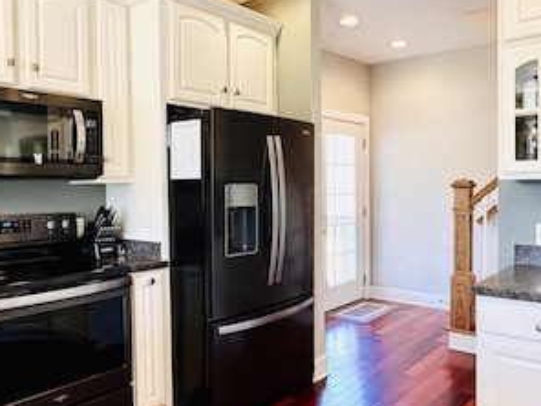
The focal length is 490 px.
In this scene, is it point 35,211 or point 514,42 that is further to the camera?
point 35,211

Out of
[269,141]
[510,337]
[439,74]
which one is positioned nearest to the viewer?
[510,337]

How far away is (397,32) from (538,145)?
243 cm

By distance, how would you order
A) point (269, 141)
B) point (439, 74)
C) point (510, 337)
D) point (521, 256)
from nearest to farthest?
point (510, 337)
point (521, 256)
point (269, 141)
point (439, 74)

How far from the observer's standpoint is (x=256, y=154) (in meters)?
2.84

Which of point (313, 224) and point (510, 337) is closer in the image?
point (510, 337)

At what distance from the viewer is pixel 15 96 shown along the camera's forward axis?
246 centimetres

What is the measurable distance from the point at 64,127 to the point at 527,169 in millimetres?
2327

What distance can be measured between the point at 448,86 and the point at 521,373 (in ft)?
11.9

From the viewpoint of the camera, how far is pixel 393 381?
10.8ft

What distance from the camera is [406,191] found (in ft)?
17.2

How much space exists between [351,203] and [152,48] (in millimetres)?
3106

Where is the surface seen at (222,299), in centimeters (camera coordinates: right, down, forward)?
(-25, 52, 270)

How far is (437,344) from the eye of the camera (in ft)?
13.0

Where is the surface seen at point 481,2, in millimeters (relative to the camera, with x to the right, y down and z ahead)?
(1586, -1491, 3504)

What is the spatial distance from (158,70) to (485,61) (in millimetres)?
3373

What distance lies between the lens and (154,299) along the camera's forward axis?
2752mm

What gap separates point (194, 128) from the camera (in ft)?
8.82

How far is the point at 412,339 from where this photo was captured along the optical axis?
411 centimetres

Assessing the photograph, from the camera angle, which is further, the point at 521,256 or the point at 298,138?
the point at 298,138

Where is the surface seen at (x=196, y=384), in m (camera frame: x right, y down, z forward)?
(-0.39, 1.00, 2.74)

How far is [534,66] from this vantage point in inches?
85.6

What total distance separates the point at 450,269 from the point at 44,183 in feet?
12.6
